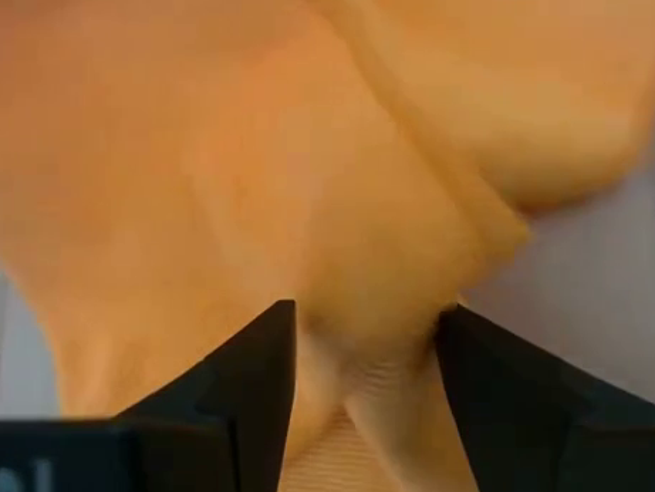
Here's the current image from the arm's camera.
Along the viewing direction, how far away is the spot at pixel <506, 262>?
Estimated at 13.1 cm.

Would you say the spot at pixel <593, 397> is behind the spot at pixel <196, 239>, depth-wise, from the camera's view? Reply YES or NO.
NO

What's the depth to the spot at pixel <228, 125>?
14.9 cm.

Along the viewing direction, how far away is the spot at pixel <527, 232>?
Approximately 13.1 cm.

